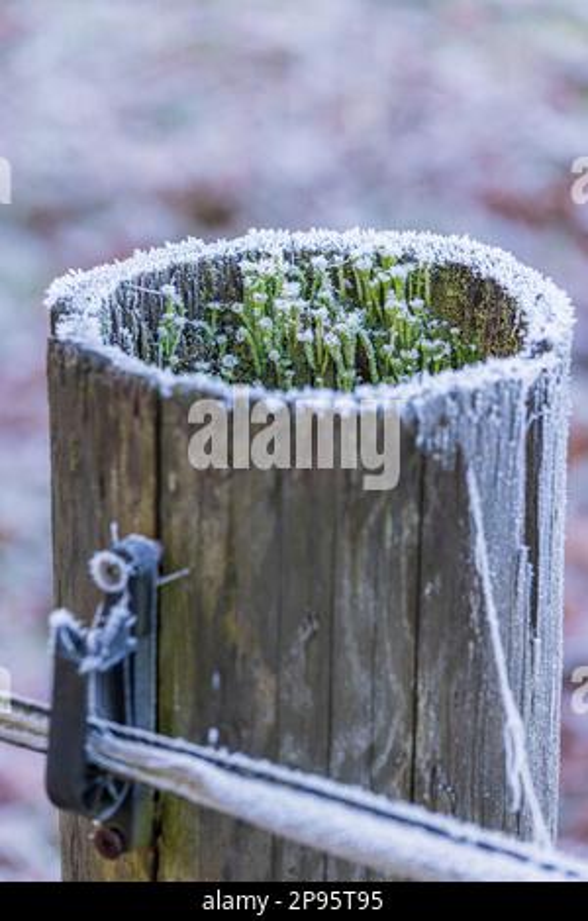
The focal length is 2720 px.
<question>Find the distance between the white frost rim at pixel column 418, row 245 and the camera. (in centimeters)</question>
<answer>66.6 cm</answer>
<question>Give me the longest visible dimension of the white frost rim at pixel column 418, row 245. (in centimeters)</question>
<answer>12.0 cm</answer>
